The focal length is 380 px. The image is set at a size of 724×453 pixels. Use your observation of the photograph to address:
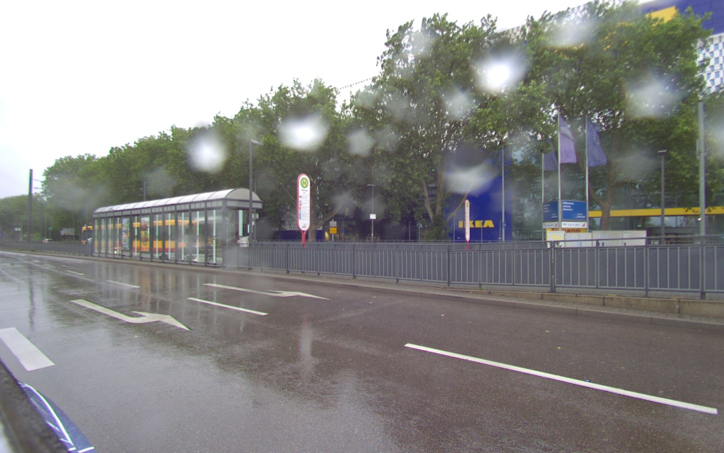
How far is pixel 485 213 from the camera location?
58904 mm

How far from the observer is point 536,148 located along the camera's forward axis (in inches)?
1069

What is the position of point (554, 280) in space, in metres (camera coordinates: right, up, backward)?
(3.58, -0.97, -7.16)

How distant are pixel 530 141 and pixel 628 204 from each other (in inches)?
1123

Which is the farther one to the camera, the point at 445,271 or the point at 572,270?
the point at 445,271

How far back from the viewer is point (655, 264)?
20.5 feet

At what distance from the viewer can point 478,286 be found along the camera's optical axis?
8332 mm

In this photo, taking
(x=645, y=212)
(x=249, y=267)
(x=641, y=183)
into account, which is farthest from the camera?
(x=645, y=212)

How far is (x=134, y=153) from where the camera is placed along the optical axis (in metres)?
68.0

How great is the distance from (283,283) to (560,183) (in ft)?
102

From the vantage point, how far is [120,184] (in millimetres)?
62404

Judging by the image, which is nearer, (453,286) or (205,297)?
(453,286)

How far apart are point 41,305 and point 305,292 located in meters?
6.21

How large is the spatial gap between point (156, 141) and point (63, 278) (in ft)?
188

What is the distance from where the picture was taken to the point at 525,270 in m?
7.54

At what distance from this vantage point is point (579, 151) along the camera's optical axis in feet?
121

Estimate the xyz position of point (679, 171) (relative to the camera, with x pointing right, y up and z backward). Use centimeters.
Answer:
(2160, 365, -2625)

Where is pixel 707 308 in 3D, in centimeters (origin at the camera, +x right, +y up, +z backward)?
(516, -119, -576)

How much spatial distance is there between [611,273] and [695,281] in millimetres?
1077

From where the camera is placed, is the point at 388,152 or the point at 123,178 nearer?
the point at 388,152

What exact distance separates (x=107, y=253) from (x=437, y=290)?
23329 millimetres

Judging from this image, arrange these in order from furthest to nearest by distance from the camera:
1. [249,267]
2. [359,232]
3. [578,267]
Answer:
[359,232], [249,267], [578,267]

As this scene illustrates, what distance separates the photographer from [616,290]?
6772mm
